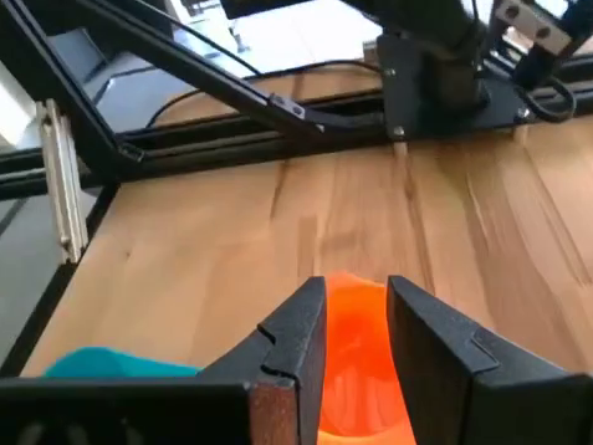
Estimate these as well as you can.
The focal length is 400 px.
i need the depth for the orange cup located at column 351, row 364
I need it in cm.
About 24.7 cm.
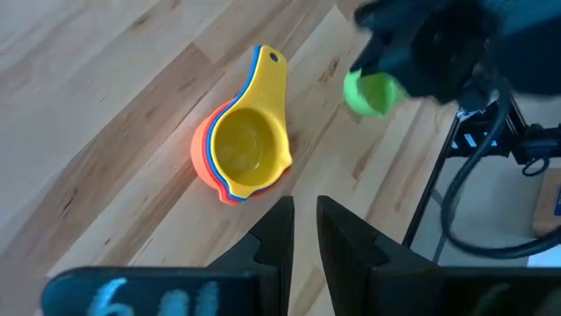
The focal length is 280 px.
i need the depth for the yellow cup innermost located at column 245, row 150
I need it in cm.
About 28.1 cm.
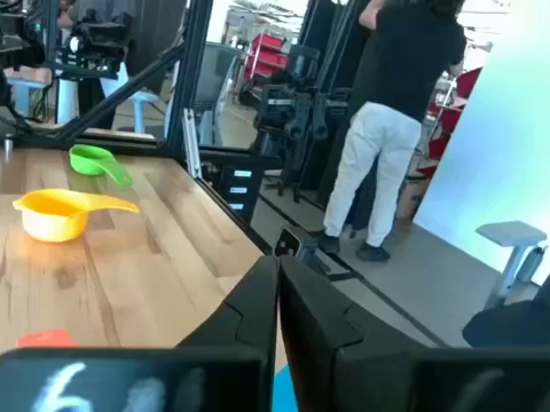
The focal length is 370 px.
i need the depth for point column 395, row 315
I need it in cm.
About 225.1 cm.
